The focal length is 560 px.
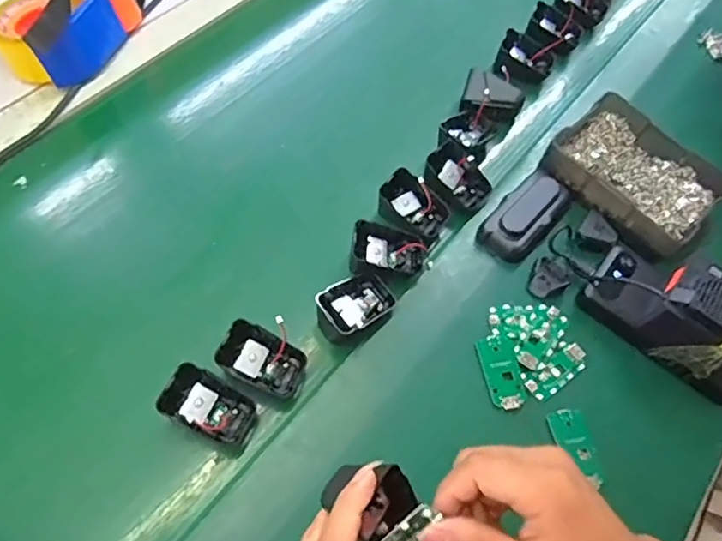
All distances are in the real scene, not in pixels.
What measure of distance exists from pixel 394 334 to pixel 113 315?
26.4 centimetres

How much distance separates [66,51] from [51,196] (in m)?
0.167

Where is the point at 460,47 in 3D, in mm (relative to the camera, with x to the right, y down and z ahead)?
(116, -260, 655)

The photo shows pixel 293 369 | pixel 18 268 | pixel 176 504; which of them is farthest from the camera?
pixel 18 268

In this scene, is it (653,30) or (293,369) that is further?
(653,30)

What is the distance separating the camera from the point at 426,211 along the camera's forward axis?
0.545 metres

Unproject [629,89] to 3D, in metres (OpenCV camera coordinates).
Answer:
(0.341, -0.229, 0.711)

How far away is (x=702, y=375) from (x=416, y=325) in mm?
246

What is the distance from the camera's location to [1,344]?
0.492 meters

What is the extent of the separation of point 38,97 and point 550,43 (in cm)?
58.8

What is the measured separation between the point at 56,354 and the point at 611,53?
73.2cm

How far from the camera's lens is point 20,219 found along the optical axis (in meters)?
0.538

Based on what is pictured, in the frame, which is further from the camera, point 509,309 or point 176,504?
point 509,309

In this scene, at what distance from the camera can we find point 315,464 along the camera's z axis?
440 millimetres

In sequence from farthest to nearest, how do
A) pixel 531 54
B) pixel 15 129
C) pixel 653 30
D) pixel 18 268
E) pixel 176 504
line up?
pixel 653 30 → pixel 531 54 → pixel 15 129 → pixel 18 268 → pixel 176 504

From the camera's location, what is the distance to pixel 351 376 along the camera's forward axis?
488 millimetres

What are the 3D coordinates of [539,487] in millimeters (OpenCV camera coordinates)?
(90, 109, 282)

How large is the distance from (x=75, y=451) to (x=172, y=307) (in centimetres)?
14.9

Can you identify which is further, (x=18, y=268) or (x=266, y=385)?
(x=18, y=268)

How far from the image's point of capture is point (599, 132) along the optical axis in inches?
24.14

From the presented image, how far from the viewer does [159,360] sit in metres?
0.522

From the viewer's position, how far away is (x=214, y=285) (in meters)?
0.559

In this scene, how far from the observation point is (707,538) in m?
1.094
